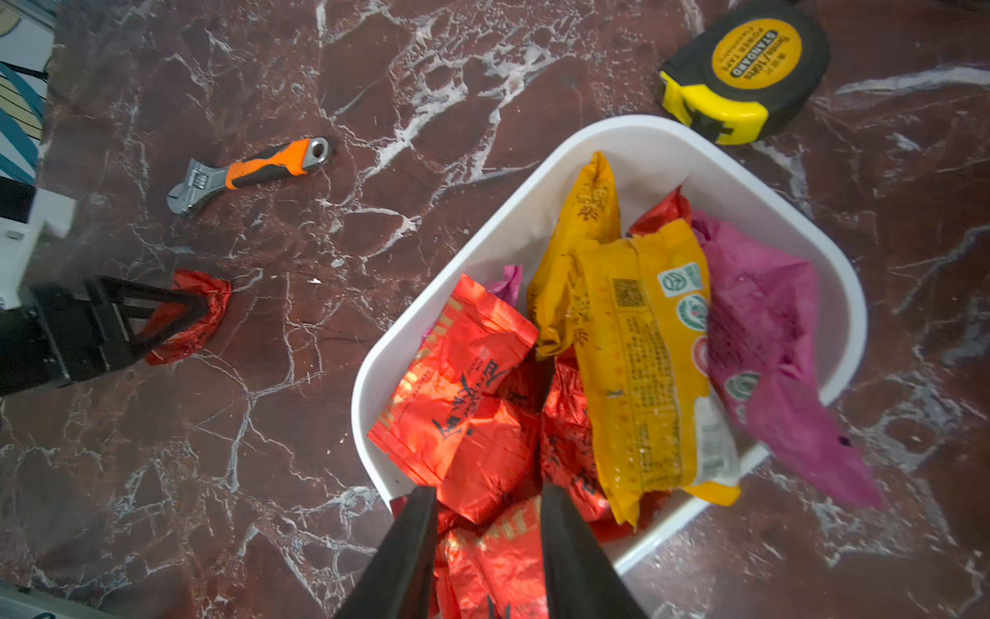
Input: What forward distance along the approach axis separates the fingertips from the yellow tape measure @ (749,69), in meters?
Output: around 0.167 meters
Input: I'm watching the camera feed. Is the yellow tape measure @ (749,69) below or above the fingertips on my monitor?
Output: above
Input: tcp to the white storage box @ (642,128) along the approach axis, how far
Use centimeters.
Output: around 13.6 centimeters
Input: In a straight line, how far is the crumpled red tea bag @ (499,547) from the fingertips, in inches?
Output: around 2.8 inches
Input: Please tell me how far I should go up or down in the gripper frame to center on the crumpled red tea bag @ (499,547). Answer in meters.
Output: down 0.065 meters
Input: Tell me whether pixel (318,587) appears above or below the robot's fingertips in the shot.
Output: below
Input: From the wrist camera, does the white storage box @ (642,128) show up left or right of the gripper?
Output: right
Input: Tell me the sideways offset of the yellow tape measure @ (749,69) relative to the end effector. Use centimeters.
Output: right 14.5 centimeters
